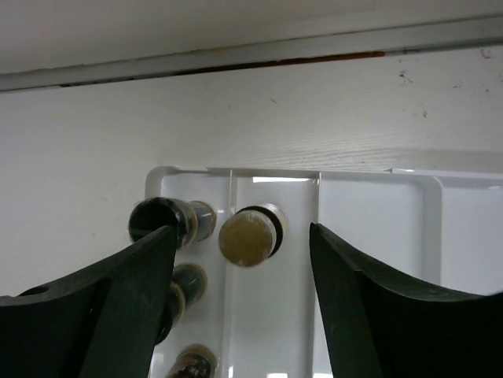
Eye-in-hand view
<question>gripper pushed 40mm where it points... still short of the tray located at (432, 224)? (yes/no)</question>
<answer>Yes</answer>
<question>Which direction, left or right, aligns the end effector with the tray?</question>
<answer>It's right for the tray.</answer>
